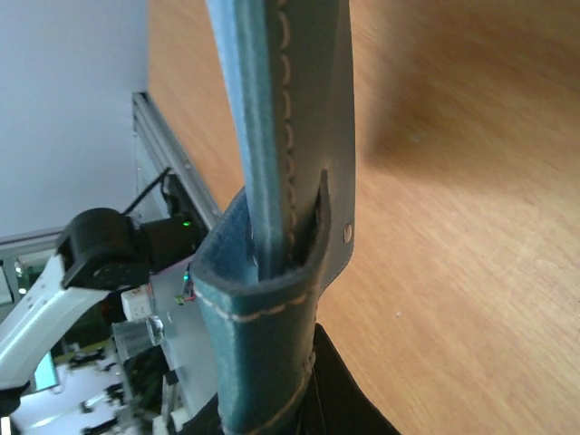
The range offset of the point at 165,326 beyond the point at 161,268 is 37cm.
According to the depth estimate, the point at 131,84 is 61cm from the camera.
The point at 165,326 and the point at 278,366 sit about 83cm from each other.
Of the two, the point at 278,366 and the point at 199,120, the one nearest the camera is the point at 278,366.
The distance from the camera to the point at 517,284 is 14cm.
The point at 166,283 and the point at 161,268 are 30cm apart.
